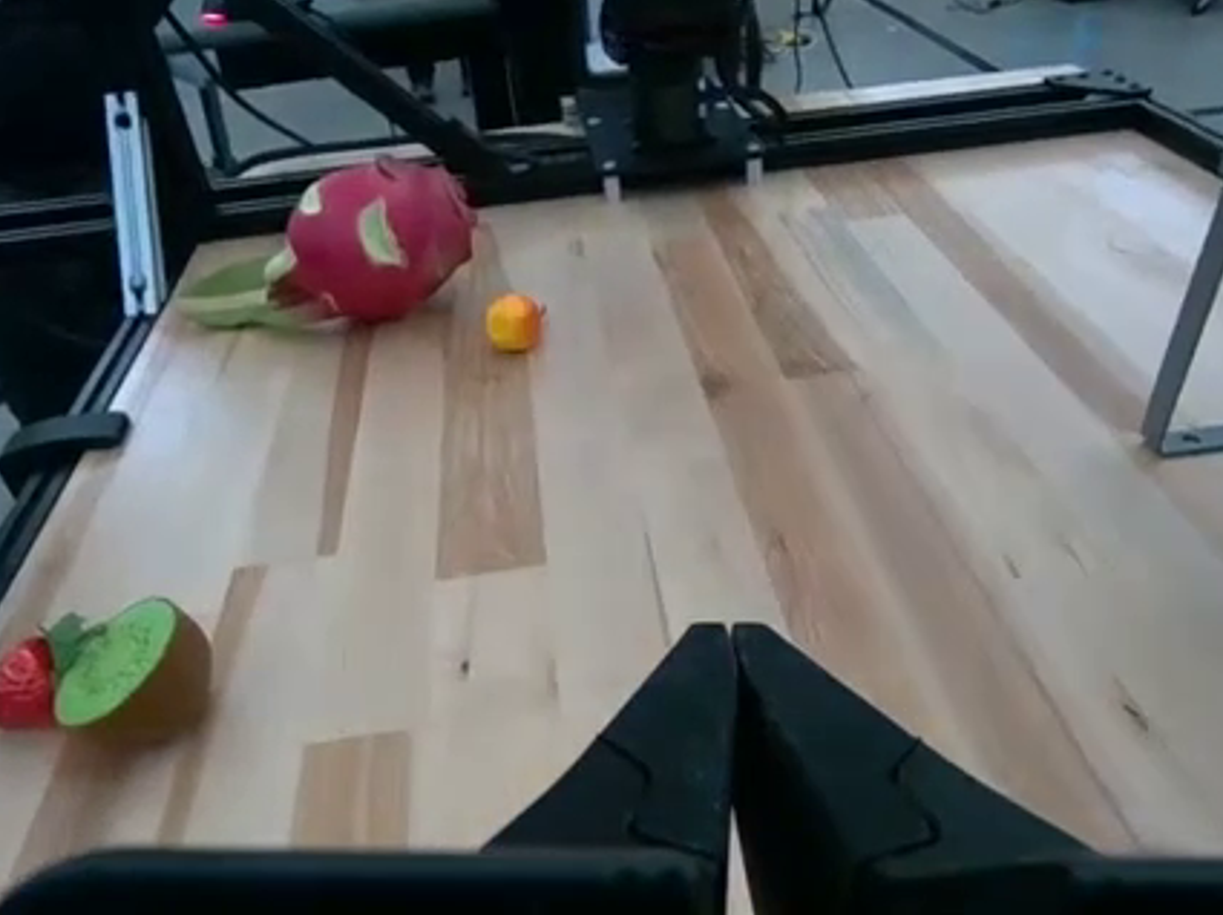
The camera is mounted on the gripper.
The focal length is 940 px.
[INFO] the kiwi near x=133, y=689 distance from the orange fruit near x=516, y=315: 286 mm.
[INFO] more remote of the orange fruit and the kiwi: The orange fruit.
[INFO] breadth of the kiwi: 50 mm.
